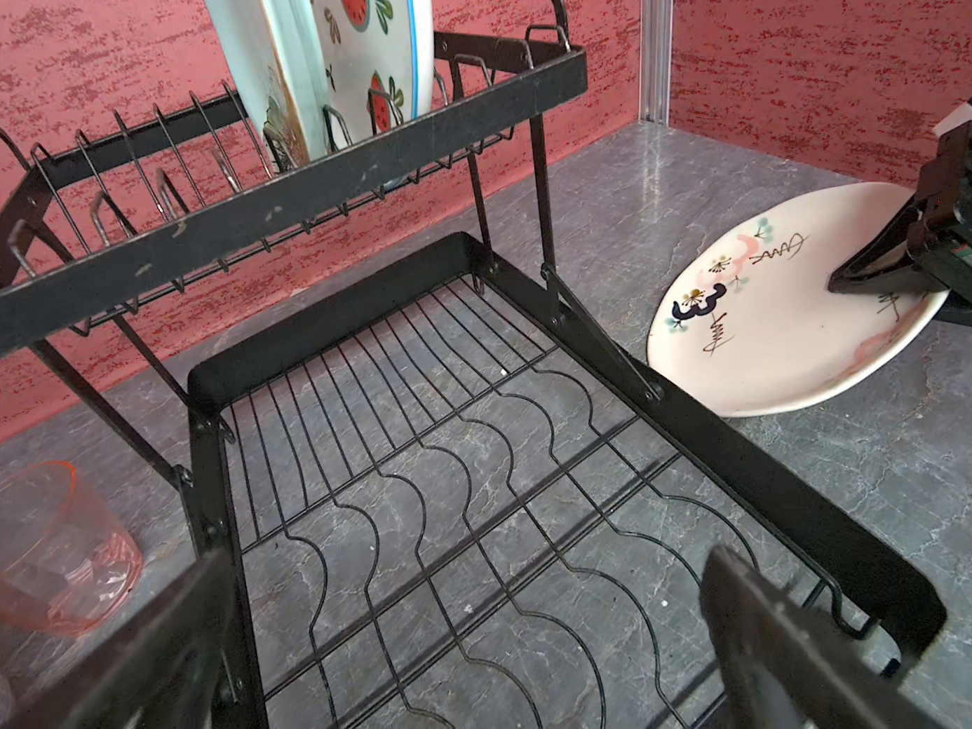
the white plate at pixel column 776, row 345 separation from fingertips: 32.9cm
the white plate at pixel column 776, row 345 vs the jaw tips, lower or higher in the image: higher
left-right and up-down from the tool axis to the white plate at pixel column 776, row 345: right by 22.4cm, down by 8.6cm
